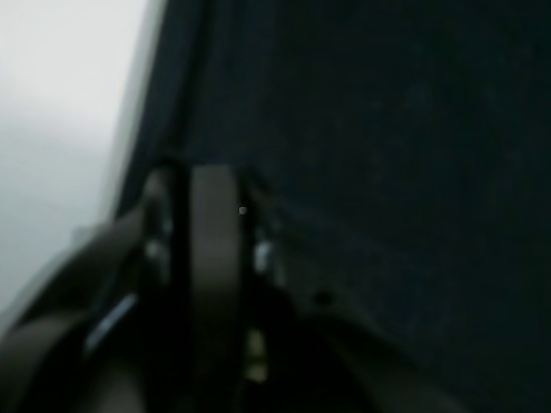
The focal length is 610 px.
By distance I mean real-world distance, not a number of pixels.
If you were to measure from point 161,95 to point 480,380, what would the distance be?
0.12m

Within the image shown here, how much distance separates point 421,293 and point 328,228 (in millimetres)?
32

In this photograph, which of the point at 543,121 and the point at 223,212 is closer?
the point at 223,212

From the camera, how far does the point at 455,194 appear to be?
184mm

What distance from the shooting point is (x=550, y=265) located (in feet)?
0.61

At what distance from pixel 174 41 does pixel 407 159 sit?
0.08 m

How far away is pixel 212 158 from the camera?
168 mm

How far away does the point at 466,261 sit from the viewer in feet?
0.60

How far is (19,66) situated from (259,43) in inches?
2.73

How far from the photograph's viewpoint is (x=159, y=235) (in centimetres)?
9.7

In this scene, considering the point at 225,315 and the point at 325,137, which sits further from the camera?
the point at 325,137

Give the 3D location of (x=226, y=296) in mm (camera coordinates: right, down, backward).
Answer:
(-8, 14, -96)

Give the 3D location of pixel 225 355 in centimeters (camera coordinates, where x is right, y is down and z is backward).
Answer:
(-0.8, 2.4, -9.6)

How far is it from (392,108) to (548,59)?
51mm

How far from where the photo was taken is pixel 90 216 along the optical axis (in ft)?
0.53

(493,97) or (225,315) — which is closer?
(225,315)

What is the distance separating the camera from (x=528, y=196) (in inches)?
7.38

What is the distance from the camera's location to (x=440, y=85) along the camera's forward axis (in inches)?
7.41

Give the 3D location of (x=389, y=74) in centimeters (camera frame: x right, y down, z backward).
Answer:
(3.3, -3.9, -18.6)

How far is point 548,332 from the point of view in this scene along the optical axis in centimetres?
18.2

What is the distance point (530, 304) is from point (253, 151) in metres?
0.09
